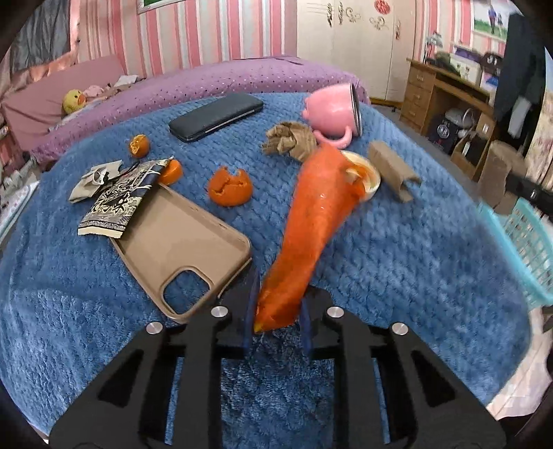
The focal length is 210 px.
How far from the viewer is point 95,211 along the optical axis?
0.521 feet

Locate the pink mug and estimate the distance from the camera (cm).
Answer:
(334,112), 23.6 cm

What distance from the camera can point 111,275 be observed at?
128mm

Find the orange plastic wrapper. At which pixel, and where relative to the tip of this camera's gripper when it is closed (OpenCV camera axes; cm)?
(313, 228), offset (1.9, -3.0, -2.2)

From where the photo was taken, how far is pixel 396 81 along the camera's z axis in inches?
78.83

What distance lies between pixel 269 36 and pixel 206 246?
297.5cm

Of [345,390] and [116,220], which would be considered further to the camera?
[116,220]

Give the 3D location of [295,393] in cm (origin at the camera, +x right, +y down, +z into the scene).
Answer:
(1.0, 9.0, 8.3)

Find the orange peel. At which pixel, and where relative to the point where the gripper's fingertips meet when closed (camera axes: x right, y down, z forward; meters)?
(230, 187), offset (-0.036, -0.060, 0.032)

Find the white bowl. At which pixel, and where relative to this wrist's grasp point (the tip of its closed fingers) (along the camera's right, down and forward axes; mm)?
(371, 179), offset (87, -72, 50)

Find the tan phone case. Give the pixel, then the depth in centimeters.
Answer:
[187, 249], 14.8 centimeters

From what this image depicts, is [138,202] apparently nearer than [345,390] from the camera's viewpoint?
No

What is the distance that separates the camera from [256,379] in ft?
0.288

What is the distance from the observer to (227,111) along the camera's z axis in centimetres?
30.7

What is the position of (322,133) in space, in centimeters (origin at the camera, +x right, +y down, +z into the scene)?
(6.2, -11.7, 26.8)

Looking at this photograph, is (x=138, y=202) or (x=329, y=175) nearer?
(x=329, y=175)

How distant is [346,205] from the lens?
0.126 m

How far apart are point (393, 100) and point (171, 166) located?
9.865 ft

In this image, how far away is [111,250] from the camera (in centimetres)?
14.5

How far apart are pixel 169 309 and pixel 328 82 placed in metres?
1.056

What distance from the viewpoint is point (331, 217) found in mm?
113

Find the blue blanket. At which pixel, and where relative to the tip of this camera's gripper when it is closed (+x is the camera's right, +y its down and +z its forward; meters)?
(397, 263), offset (0.090, -0.003, 0.007)

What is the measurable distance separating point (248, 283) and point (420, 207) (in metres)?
0.175
